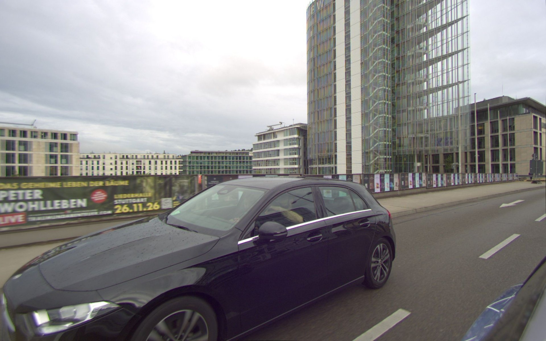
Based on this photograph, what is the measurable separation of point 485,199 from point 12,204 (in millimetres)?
18807

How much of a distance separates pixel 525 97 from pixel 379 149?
35127mm

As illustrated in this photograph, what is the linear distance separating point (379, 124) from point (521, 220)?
73.3 metres

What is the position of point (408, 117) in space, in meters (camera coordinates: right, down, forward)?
(38.09, -13.03, 77.19)

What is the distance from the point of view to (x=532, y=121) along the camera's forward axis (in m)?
66.2

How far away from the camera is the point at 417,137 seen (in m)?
75.2

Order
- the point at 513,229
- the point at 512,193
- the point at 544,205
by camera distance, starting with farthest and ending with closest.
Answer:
the point at 512,193, the point at 544,205, the point at 513,229

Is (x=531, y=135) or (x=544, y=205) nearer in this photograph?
(x=544, y=205)

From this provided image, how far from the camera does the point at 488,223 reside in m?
8.10

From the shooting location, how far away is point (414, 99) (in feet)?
247

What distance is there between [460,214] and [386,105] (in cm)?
7328

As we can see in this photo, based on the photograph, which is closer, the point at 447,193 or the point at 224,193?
the point at 224,193

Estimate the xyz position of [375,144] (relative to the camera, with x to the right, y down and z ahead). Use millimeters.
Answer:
(29497, -5979, 78291)

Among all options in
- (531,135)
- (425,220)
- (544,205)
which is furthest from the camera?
(531,135)

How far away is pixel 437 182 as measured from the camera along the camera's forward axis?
18.8 m

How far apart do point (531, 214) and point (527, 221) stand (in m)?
1.63

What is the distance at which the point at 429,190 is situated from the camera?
1806 centimetres

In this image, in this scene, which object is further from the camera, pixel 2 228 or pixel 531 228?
pixel 531 228

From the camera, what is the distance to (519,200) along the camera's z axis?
14.4 meters

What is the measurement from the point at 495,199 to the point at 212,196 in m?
17.4

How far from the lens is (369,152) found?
79.3 meters

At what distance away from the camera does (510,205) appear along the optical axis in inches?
481

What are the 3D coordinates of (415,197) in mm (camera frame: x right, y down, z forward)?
(7202, 1439, 13864)
